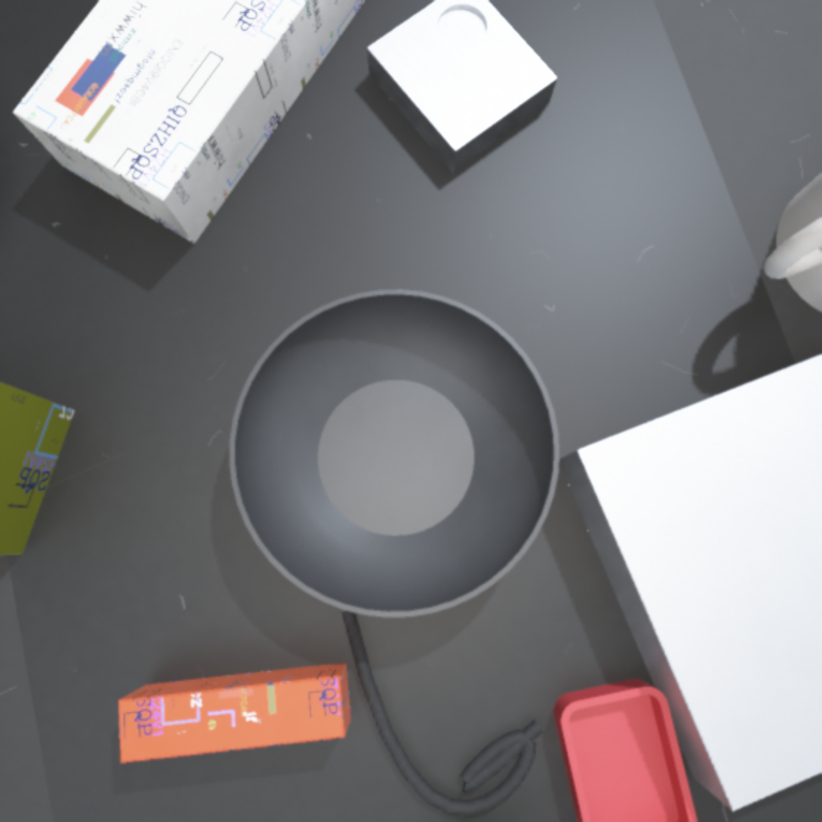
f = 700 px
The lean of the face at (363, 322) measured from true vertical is 36°.
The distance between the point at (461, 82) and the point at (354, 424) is 18.3 centimeters.
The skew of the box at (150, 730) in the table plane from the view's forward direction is 83°.
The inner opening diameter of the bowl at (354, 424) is 13.8 centimeters.
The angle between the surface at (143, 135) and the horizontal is 0°.
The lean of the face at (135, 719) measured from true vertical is 90°.
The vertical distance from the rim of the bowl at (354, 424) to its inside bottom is 3.6 centimeters.
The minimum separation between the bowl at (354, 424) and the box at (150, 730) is 2.8 centimeters.
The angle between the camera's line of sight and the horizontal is 80°.
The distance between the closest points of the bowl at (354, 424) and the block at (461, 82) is 8.5 centimeters.
